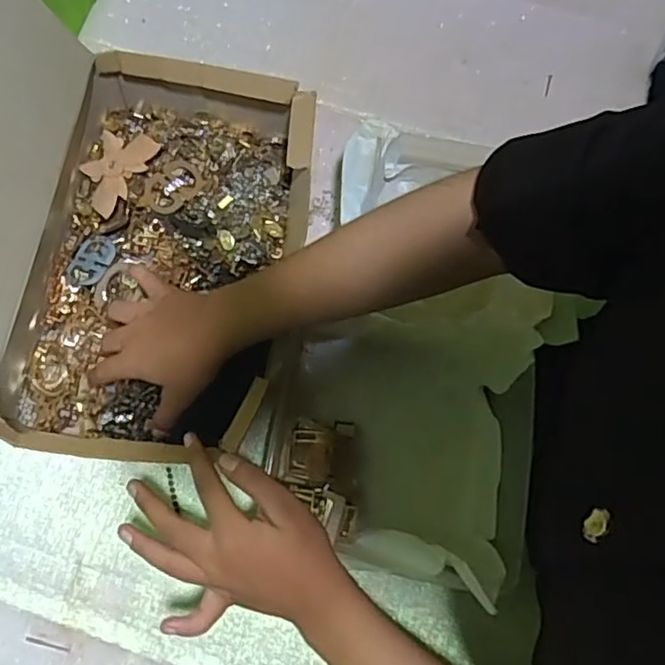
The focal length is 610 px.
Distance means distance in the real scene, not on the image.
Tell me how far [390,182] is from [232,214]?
167 mm

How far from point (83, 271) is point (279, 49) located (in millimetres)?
321

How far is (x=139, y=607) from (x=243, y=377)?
0.663 ft

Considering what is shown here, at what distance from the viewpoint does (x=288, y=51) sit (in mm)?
627

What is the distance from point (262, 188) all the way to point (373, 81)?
19.1 cm

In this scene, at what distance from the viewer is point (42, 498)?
515 mm

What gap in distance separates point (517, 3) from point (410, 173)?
25.2cm

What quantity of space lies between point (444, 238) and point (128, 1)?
1.530 feet

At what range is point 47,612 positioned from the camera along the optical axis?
1.634ft

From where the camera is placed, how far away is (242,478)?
1.364 feet

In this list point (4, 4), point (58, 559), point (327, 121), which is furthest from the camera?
point (327, 121)

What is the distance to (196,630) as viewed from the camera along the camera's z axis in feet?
1.35

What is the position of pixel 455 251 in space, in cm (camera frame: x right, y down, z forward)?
(7.4, -5.5, 39.5)

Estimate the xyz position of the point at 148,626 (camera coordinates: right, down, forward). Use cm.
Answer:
(-15.3, 23.1, 50.7)

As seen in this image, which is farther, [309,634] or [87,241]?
[87,241]

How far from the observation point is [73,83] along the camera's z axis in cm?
46.1

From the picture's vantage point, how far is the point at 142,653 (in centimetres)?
50.4

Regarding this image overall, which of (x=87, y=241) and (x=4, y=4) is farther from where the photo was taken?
(x=87, y=241)

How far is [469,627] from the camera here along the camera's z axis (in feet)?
1.76

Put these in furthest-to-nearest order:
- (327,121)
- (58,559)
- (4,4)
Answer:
(327,121)
(58,559)
(4,4)

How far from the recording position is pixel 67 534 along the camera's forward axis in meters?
0.51

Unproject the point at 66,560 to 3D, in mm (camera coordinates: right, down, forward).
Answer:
(-226, 186, 507)

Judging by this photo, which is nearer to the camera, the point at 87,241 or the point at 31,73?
the point at 31,73
